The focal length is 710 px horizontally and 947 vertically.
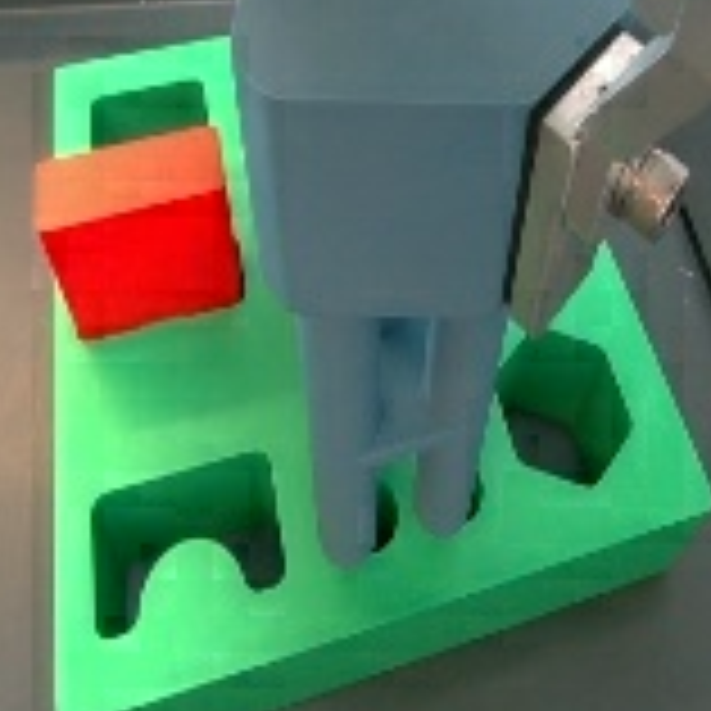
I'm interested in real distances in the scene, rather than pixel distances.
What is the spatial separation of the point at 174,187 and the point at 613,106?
0.174m

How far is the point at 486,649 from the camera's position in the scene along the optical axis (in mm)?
283

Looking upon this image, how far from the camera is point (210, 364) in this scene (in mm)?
273

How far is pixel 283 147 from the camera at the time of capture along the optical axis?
113mm

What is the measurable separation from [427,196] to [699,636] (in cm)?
23.4

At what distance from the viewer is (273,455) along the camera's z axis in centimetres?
25.9

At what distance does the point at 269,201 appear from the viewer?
0.124 m

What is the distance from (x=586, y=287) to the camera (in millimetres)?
293

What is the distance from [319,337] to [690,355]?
9.92 inches

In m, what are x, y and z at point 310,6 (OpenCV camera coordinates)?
(-0.008, -0.044, 0.116)

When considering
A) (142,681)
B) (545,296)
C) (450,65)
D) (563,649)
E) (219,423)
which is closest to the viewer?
(450,65)

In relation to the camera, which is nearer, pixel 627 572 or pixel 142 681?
pixel 142 681

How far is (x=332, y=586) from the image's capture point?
0.240 meters

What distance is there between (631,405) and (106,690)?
0.200m

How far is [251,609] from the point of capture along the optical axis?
23.7 centimetres

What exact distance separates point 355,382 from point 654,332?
232mm

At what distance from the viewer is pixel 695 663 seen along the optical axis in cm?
28.2

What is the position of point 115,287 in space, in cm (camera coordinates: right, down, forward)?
(-8.8, -1.9, 26.1)

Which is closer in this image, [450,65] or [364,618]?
[450,65]

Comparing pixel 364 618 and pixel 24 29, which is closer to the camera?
pixel 364 618

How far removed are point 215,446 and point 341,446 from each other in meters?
0.089

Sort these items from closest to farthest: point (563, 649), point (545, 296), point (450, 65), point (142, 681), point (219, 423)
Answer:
1. point (450, 65)
2. point (545, 296)
3. point (142, 681)
4. point (219, 423)
5. point (563, 649)

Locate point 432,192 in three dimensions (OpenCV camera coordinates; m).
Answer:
(0.013, -0.021, 0.120)
